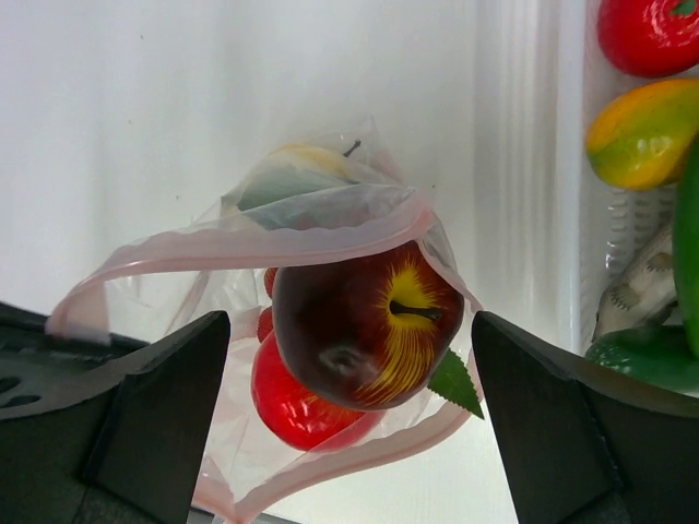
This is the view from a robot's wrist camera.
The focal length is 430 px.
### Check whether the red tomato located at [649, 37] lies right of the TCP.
yes

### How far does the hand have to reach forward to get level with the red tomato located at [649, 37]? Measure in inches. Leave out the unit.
7.7

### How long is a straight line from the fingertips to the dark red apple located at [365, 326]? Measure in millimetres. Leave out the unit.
12

